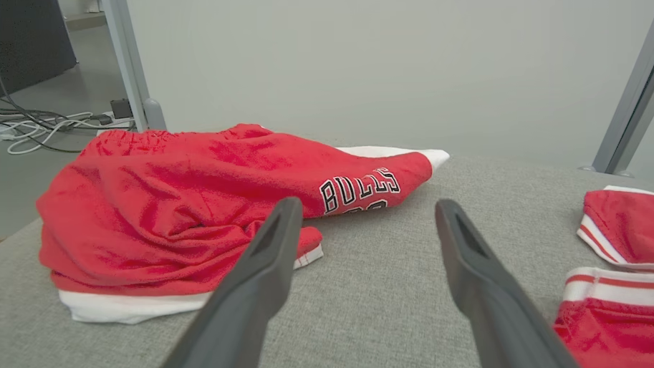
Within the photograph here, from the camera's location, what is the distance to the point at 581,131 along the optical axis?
22.58 inches

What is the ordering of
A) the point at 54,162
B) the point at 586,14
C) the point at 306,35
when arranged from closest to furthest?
the point at 586,14, the point at 306,35, the point at 54,162

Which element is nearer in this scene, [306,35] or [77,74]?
[306,35]

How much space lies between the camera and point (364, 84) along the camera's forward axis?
0.681 meters

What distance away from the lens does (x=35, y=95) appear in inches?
62.53

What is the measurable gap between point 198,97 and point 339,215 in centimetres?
67.3

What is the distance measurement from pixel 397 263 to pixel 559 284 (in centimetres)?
10.4

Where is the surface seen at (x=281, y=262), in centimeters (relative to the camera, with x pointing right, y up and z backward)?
(-1.0, -1.9, -8.5)

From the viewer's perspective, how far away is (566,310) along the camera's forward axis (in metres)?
0.164

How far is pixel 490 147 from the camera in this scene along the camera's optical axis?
2.125 feet

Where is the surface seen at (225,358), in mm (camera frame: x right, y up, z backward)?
(-18, -32, -66)

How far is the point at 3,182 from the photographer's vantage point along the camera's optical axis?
3.471 feet

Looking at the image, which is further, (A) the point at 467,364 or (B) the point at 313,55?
(B) the point at 313,55

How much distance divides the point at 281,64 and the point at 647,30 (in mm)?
634

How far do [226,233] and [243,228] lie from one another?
0.041ft

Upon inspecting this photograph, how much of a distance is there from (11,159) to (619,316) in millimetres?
1494

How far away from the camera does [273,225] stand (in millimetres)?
94

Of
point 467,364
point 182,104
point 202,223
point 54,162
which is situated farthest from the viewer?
point 54,162

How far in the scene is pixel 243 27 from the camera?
2.335 feet

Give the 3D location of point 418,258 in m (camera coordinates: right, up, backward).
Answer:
(0.062, -0.051, -0.232)

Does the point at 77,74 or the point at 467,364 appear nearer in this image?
the point at 467,364

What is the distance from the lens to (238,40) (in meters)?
0.730

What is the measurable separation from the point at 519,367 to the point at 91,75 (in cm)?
212.4
